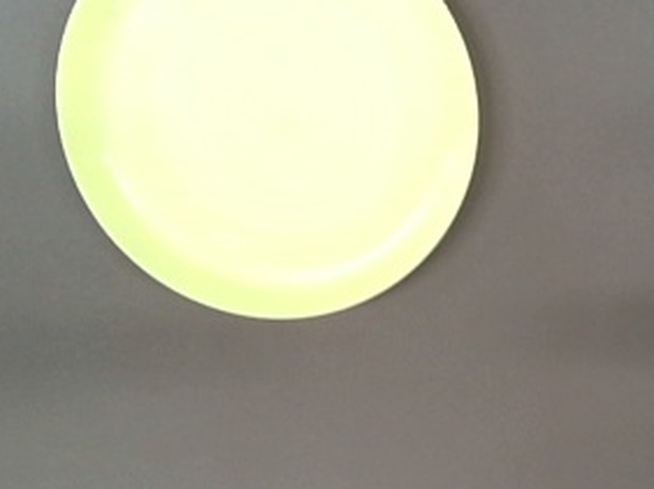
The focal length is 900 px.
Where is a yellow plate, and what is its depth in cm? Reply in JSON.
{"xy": [270, 100], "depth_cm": 40.3}
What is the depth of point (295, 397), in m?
0.456
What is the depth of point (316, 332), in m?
0.444
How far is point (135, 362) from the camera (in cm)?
45.1
